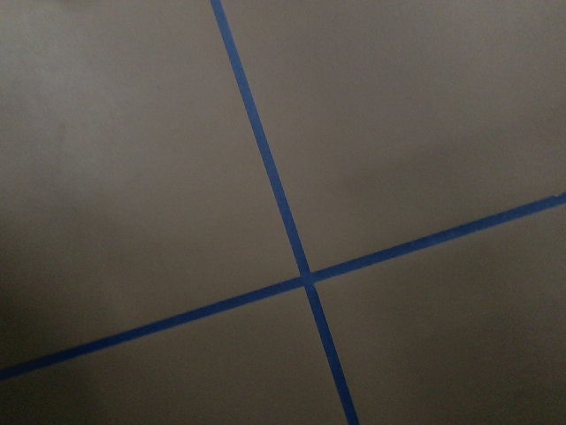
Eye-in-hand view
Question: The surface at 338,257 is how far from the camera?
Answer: It's roughly 381 millimeters from the lens.

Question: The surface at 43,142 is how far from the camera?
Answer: It's roughly 421 millimeters from the lens.

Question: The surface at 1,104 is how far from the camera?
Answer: It's roughly 429 millimeters from the lens.

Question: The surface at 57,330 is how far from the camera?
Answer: It's roughly 407 millimeters from the lens.

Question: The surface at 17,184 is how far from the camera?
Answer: It's roughly 422 millimeters from the lens.

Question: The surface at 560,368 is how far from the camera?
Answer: It's roughly 354 millimeters from the lens.

